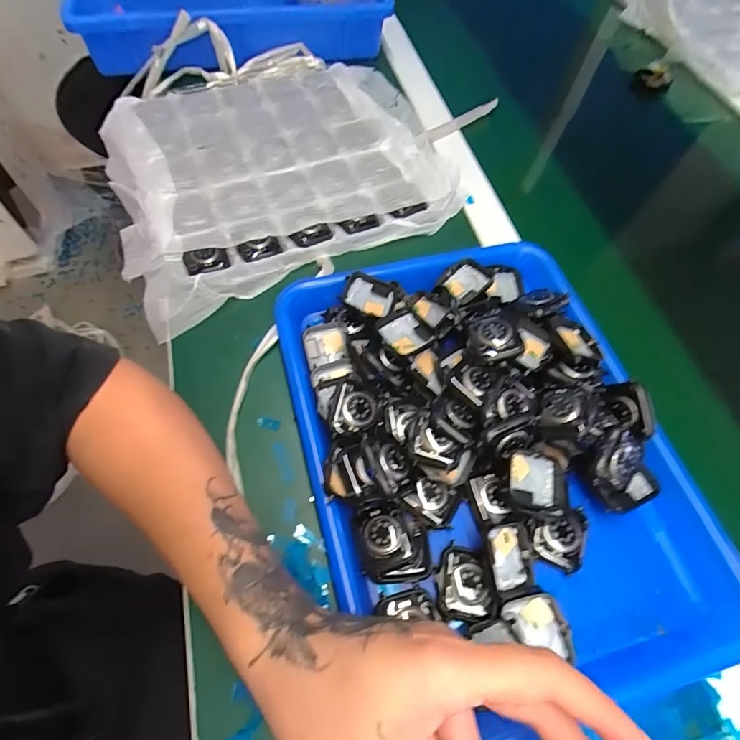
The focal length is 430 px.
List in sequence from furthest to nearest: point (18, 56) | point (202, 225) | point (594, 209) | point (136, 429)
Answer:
point (594, 209)
point (18, 56)
point (202, 225)
point (136, 429)

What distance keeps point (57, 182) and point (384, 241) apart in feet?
5.139

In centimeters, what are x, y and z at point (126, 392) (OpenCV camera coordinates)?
(-16.0, 1.5, 27.9)

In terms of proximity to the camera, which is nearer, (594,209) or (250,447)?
(250,447)

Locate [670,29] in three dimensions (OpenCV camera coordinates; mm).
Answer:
(421, -476, 619)

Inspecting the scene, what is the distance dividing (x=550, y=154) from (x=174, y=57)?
840 mm

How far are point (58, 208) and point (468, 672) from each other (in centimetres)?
162.6

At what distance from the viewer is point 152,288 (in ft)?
1.250

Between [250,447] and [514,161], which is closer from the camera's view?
[250,447]

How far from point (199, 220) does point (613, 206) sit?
1.278 metres

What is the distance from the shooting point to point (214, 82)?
0.524m

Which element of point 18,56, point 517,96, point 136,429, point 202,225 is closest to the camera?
point 136,429

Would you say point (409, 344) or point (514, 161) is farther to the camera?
point (514, 161)

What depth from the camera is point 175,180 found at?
0.434 meters

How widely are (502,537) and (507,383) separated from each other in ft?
0.343

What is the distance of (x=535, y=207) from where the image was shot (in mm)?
1229

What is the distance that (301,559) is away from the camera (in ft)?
0.934

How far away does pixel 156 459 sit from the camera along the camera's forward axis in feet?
0.852

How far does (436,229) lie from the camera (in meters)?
0.433

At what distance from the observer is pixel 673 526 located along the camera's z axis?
0.293 metres

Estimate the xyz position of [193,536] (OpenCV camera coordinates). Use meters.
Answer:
(-0.091, 0.086, 0.219)

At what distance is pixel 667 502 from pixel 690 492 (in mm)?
15

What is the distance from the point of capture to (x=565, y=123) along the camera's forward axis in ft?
3.046
